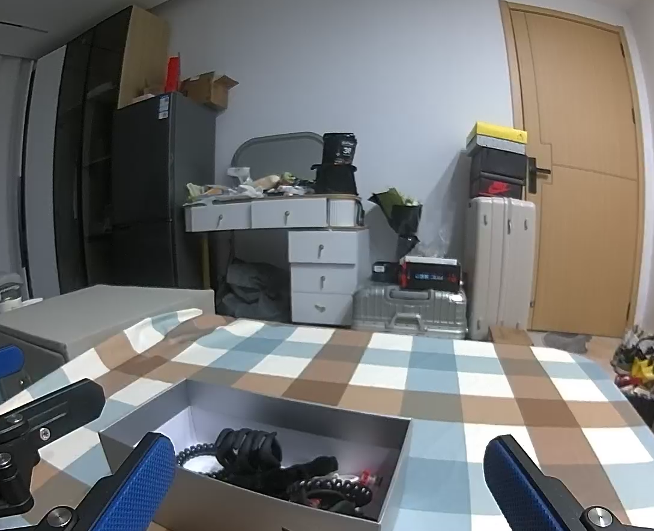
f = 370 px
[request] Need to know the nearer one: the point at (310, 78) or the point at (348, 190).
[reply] The point at (348, 190)
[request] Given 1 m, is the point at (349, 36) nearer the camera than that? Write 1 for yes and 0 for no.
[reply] 0
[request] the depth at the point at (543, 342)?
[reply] 1.78 m
